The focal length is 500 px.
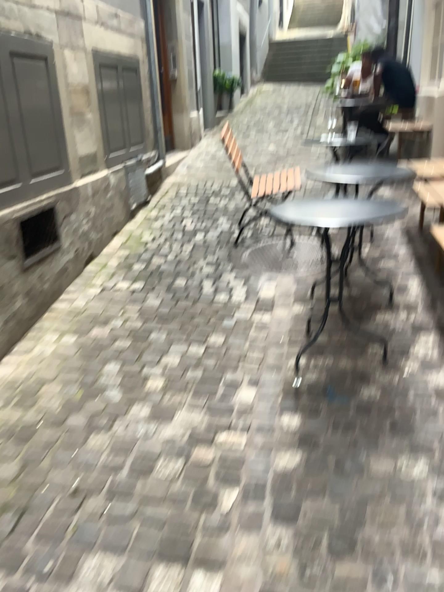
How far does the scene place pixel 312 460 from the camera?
191 cm

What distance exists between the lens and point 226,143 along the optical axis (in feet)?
12.1

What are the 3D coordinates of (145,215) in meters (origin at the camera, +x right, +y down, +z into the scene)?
(-0.71, -0.71, 4.70)

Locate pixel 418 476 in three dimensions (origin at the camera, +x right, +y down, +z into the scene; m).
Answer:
(0.71, 0.67, 1.78)

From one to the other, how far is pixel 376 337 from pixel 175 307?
1.21 meters

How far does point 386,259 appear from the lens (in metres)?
3.55

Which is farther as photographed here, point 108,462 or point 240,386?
point 240,386

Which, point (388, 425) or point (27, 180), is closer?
point (388, 425)

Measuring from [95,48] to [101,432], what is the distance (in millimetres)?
2895

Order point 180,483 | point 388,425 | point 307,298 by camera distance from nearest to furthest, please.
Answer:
point 180,483 → point 388,425 → point 307,298

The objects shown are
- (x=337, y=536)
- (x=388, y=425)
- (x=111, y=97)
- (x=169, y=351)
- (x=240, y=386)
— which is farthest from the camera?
(x=111, y=97)

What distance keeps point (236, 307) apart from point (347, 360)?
2.78ft

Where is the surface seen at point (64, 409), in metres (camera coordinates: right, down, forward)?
(-0.70, 0.54, 2.22)

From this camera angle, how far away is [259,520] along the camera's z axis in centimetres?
170

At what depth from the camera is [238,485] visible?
6.04ft

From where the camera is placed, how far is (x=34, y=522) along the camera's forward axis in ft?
5.53

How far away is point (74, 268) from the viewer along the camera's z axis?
11.1 feet

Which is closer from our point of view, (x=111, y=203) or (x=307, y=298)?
(x=307, y=298)

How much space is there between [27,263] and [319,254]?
2.18 metres

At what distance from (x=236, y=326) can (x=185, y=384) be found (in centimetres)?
61

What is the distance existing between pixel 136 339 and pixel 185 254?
125cm

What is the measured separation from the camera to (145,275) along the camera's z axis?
3508mm

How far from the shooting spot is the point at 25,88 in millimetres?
2725
